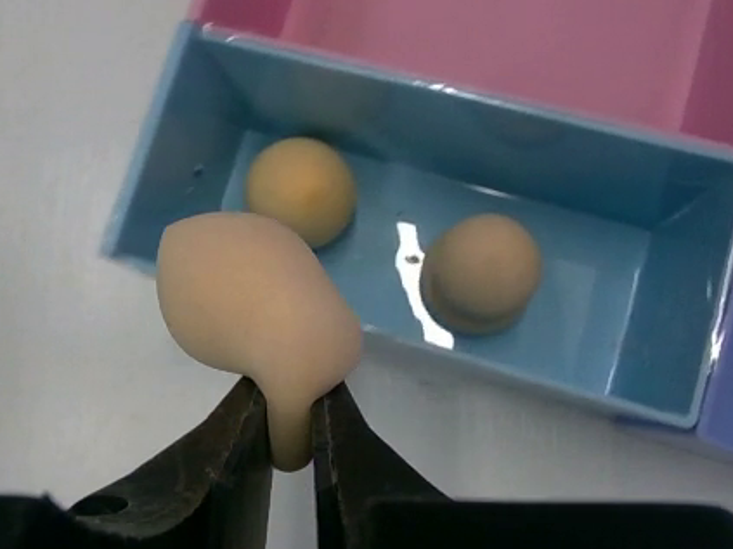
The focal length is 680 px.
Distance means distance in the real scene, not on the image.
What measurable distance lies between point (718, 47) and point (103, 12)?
0.789ft

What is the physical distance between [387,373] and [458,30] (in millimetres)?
137

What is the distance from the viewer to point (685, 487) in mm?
243

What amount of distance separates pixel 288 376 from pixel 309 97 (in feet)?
0.43

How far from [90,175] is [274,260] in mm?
178

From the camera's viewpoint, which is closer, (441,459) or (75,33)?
(441,459)

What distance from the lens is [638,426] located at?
221mm

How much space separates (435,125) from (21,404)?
7.45 inches

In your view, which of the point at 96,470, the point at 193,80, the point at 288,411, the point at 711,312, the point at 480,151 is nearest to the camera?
the point at 288,411

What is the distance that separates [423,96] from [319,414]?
11.9 centimetres

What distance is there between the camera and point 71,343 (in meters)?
0.26

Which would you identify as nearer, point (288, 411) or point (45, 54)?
point (288, 411)

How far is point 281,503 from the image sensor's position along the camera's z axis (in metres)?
0.25

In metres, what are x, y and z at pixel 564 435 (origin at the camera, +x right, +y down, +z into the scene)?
(0.070, 0.058, 0.247)

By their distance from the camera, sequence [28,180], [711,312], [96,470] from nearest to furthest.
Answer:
[711,312]
[96,470]
[28,180]

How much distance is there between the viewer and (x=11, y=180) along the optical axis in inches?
10.79

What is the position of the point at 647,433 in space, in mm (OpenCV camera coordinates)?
(96, 55, 238)

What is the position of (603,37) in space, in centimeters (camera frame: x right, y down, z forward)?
(9.1, -9.1, 26.9)

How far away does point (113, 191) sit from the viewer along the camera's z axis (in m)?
0.27

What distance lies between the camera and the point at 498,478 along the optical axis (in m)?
0.24

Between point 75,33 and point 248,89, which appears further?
point 75,33

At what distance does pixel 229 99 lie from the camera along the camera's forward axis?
0.779 feet

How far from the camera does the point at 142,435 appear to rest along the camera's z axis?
0.25m
